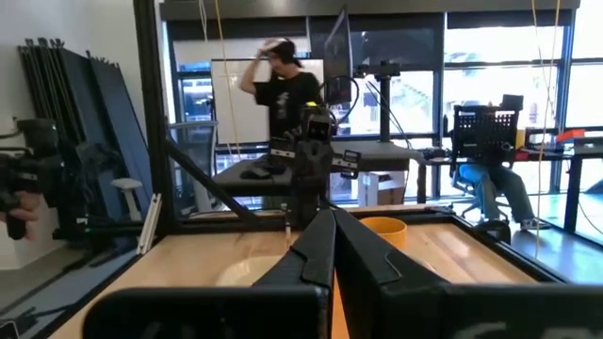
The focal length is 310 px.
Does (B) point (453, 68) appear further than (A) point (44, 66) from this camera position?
Yes

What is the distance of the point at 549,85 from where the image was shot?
355.6cm

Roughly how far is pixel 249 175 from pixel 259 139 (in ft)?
7.824

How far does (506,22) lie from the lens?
349.4 cm

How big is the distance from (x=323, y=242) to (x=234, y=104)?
350.6 cm

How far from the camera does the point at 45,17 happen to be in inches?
101.78

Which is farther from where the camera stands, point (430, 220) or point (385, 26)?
point (385, 26)

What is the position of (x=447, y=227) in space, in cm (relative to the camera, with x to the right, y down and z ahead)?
(34.9, 14.0, 76.2)

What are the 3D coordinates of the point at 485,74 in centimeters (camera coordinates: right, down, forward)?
(210.2, -113.4, 358.2)

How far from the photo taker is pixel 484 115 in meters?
2.256

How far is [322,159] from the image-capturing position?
0.569m

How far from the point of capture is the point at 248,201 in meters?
1.086

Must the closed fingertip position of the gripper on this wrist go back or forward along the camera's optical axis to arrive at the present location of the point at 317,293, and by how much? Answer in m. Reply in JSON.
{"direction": "back", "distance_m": 0.073}

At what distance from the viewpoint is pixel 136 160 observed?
298.6 centimetres

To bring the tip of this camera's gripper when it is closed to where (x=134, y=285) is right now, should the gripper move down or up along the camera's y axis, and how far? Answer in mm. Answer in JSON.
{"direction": "down", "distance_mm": 184}

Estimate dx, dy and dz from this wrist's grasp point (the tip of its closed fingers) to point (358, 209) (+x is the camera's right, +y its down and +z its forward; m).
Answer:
(0.142, 0.094, 0.796)

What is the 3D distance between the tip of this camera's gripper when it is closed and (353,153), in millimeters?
501

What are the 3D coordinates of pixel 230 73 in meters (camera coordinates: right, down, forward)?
(-0.836, -1.067, 3.358)

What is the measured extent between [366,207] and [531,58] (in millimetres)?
3869

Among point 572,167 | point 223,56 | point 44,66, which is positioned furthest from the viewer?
point 223,56

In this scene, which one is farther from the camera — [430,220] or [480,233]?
[430,220]

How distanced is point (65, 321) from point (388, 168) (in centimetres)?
91.9

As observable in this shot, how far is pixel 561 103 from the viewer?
11.795 feet

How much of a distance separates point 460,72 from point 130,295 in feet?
13.620

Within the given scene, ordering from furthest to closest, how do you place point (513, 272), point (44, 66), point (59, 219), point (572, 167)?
1. point (572, 167)
2. point (44, 66)
3. point (59, 219)
4. point (513, 272)

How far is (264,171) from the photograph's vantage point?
3.747 ft

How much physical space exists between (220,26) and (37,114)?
6.162 ft
